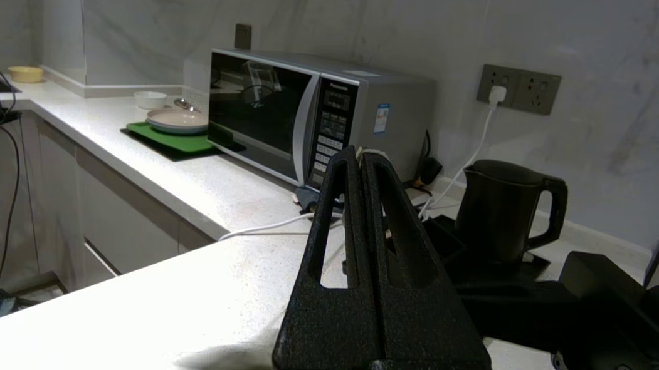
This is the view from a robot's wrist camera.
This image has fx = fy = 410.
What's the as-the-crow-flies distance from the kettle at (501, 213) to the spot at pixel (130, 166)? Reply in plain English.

~0.83 meters

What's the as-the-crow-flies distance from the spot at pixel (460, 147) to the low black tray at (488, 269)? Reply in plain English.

~0.41 meters

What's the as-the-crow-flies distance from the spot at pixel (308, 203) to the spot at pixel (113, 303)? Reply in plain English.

~0.41 meters

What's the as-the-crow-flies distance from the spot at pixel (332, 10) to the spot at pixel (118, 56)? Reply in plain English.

~0.87 meters

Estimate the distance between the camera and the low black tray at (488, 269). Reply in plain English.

0.73 meters or so.

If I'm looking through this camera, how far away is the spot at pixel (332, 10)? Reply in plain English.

Somewhere near 1.21 meters.

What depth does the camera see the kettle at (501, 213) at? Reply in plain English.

Roughly 0.71 meters.

